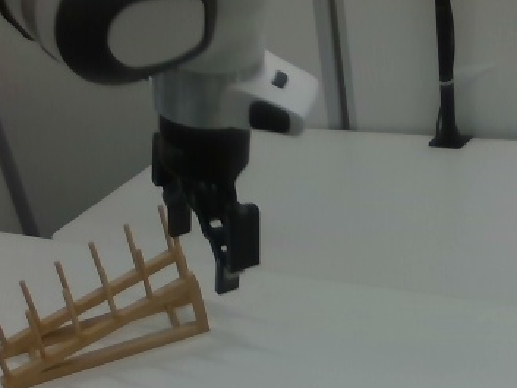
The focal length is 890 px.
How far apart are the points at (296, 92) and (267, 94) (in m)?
0.03
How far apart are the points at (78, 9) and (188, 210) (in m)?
0.30
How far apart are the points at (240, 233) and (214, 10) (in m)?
0.19
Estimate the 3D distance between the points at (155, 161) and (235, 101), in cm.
17.0
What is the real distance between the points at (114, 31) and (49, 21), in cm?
4.2
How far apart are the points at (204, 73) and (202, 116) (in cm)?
3.6
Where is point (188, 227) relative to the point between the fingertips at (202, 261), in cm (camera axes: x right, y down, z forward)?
-1.7, -3.4, 2.4
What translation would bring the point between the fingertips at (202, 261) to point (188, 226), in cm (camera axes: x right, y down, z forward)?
-1.7, -3.5, 2.3
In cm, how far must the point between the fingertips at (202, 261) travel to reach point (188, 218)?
4.8
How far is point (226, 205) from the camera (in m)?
0.73
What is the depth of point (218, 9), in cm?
61.5
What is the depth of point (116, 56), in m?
0.57
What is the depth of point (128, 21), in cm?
55.8
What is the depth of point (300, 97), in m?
0.68
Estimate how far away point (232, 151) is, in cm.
71.4
